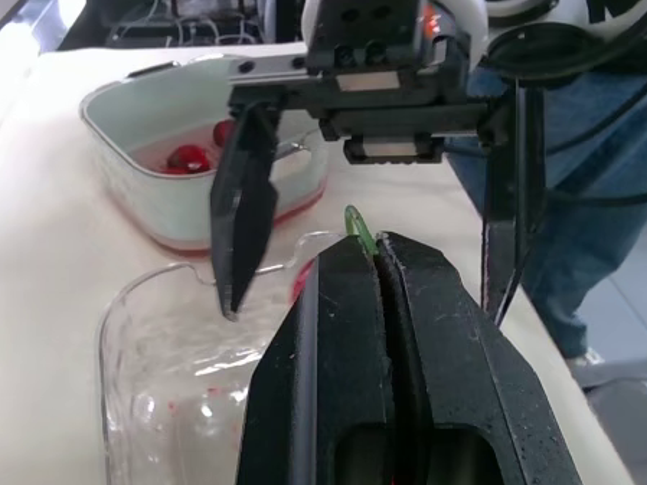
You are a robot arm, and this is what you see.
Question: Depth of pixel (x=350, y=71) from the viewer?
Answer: 16.9 cm

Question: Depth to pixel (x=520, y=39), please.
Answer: 32.2 cm

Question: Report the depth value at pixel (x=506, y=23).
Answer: 31.9 cm

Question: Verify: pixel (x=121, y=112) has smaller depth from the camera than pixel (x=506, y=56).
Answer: No

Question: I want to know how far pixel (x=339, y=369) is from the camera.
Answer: 6.3 cm

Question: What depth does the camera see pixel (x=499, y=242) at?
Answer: 15.6 cm

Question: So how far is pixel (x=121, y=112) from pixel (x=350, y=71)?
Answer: 31.2 cm

